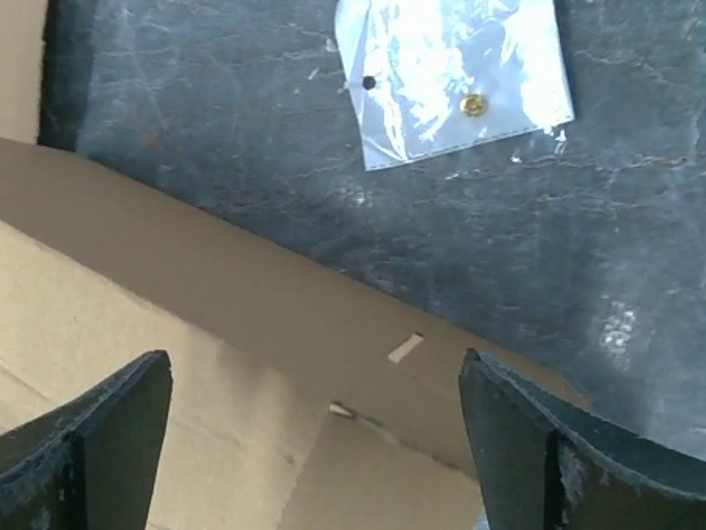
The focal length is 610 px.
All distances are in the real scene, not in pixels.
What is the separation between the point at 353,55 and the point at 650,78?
144 millimetres

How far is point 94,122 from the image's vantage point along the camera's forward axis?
0.396 m

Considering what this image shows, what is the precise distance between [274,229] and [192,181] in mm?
64

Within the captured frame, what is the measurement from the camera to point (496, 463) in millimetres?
120

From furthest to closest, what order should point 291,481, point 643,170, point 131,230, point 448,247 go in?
point 448,247 → point 643,170 → point 131,230 → point 291,481

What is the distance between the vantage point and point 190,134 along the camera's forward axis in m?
0.372

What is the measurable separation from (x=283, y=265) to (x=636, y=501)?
0.242 meters

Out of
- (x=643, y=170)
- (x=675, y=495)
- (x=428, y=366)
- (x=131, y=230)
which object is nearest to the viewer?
(x=675, y=495)

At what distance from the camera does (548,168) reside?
1.003ft

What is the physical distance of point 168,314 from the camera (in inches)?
6.61

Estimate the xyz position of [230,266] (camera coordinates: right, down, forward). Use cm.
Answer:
(-5.1, 0.1, 25.4)

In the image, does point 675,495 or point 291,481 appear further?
point 291,481

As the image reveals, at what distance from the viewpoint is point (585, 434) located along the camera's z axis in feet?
0.304

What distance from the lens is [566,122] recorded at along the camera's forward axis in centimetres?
30.1

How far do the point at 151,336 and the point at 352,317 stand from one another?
0.097m

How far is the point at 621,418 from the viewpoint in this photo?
30.2 centimetres

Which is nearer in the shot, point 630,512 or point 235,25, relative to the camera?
point 630,512

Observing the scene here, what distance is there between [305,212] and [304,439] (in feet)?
0.695

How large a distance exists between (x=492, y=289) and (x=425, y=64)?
120 mm

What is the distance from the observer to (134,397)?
0.381ft

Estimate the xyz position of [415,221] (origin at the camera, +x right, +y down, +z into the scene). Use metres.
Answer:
(0.033, -0.023, 0.329)

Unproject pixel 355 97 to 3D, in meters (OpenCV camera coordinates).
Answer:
(0.001, -0.090, 0.333)
